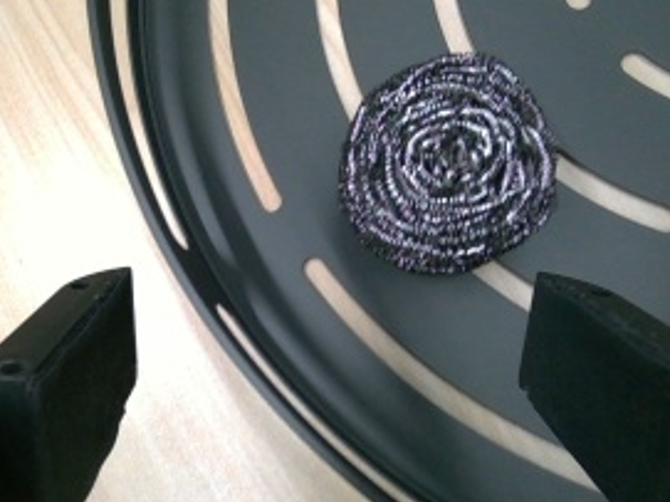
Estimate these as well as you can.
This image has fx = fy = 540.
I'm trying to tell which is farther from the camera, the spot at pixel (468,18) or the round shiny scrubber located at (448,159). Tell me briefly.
My answer is the spot at pixel (468,18).

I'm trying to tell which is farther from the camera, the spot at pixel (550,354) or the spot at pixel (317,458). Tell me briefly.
My answer is the spot at pixel (317,458).

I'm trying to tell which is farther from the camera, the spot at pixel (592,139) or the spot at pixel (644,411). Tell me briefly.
My answer is the spot at pixel (592,139).

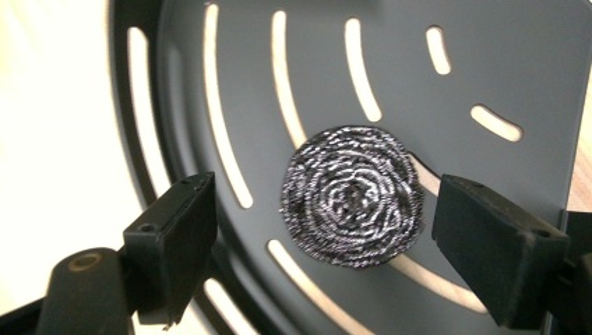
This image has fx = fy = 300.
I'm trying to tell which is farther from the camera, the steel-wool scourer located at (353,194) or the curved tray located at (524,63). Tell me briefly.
My answer is the curved tray.

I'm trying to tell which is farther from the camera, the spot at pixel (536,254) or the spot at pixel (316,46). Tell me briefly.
My answer is the spot at pixel (316,46).

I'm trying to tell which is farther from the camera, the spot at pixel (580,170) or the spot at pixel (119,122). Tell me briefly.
My answer is the spot at pixel (119,122).

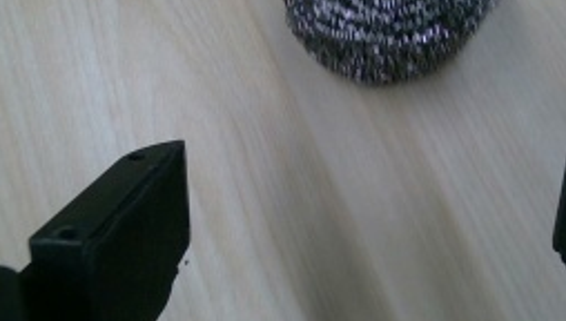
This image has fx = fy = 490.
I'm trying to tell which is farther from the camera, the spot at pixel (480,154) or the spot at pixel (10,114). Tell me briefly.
My answer is the spot at pixel (10,114).

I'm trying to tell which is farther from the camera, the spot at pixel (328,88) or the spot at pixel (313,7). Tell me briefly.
My answer is the spot at pixel (328,88).

